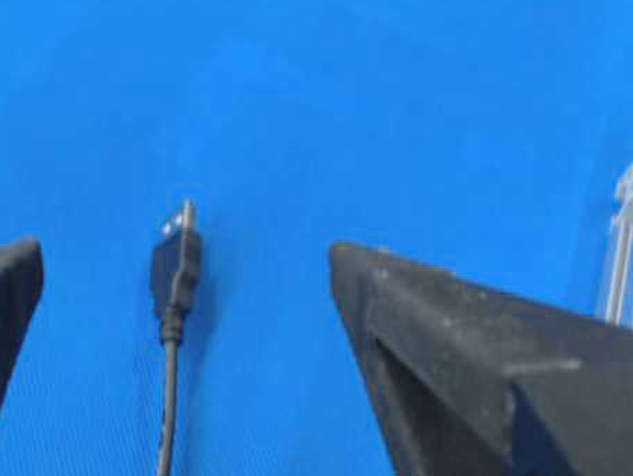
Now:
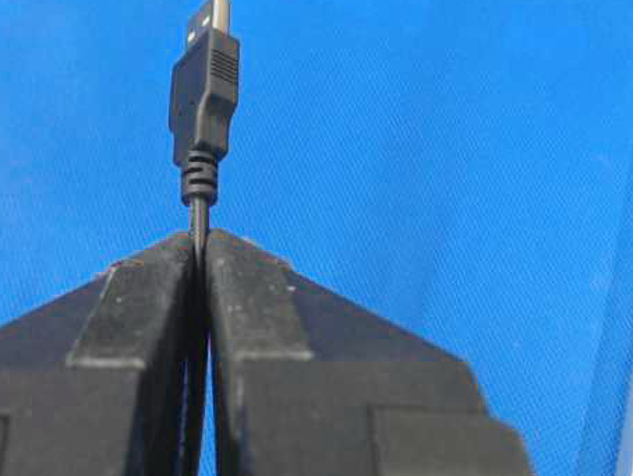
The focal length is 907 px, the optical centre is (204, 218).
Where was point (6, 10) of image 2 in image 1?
[26, 82]
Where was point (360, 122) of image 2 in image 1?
[334, 205]
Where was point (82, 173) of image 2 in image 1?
[83, 222]
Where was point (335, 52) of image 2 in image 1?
[314, 147]
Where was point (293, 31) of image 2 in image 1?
[279, 126]
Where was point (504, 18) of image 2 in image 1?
[462, 136]
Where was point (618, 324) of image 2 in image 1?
hidden
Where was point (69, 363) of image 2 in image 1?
on the gripper
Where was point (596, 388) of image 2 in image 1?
hidden
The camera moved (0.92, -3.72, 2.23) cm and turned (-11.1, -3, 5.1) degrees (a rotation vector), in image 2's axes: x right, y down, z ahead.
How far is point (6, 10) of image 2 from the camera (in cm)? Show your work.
In image 1: (26, 82)
Lens distortion: small
Corrected for the turn = (26, 82) rotated by (11.1, 3, -5.1) degrees = (48, -88)
Disparity in y = -88 - 10 = -98 px
Pixels from centre = -88 - 218 = -306 px
Depth = (focal length × move down - pixels from centre × move ahead) / disparity = (907 × (-3.72) - (-306) × 2.23) / (-98) = (-3374.04 - (-682.38)) / (-98) = -2691.66 / (-98) = 27.5 cm
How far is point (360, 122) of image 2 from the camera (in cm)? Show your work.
In image 1: (334, 205)
Lens distortion: small
Corrected for the turn = (334, 205) rotated by (11.1, 3, -5.1) degrees = (377, 12)
Disparity in y = 12 - 122 = -110 px
Pixels from centre = 12 - 218 = -206 px
Depth = (focal length × move down - pixels from centre × move ahead) / disparity = (907 × (-3.72) - (-206) × 2.23) / (-110) = (-3374.04 - (-459.38)) / (-110) = -2914.66 / (-110) = 26.5 cm
